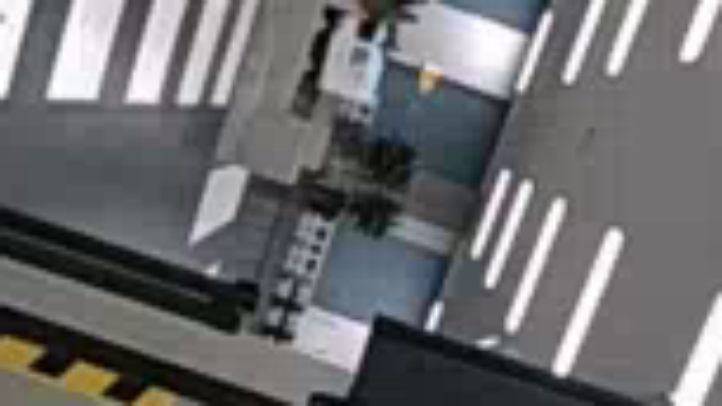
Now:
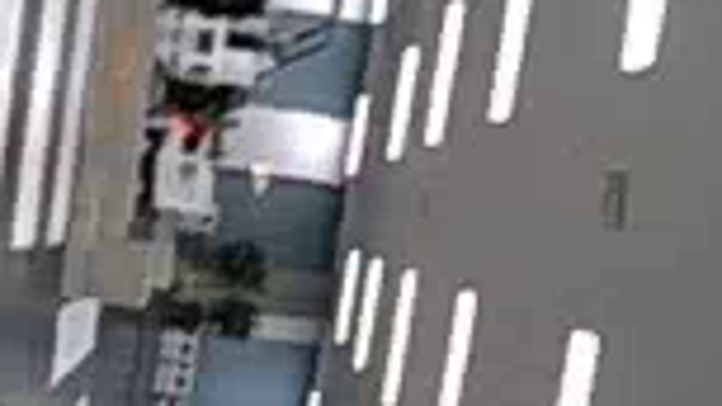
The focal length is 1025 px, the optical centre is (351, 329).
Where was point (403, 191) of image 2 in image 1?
[570, 116]
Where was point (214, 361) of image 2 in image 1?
[346, 251]
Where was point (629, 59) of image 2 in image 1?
out of view
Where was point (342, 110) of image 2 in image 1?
[523, 23]
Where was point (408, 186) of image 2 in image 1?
[576, 112]
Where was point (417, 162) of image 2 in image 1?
[591, 90]
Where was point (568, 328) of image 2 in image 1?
[716, 287]
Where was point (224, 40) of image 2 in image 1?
out of view
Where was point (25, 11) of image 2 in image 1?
out of view
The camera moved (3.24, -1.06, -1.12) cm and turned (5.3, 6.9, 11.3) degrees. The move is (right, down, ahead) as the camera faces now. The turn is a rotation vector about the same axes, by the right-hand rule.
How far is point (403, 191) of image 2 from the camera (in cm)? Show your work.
Match in image 1: (570, 116)
Lens distortion: small
With the camera's turn undone = (570, 116) rotated by (-5.3, -6.9, -11.3) degrees = (407, 190)
Parallax in x = 407 − 403 = 4 px, too small to triangulate
Depth ≈ 782.2 cm
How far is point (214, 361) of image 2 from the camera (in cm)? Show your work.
Match in image 1: (346, 251)
Lens distortion: small
With the camera's turn undone = (346, 251) rotated by (-5.3, -6.9, -11.3) degrees = (217, 360)
Parallax in x = 217 − 214 = 3 px, too small to triangulate
Depth ≈ 919.1 cm
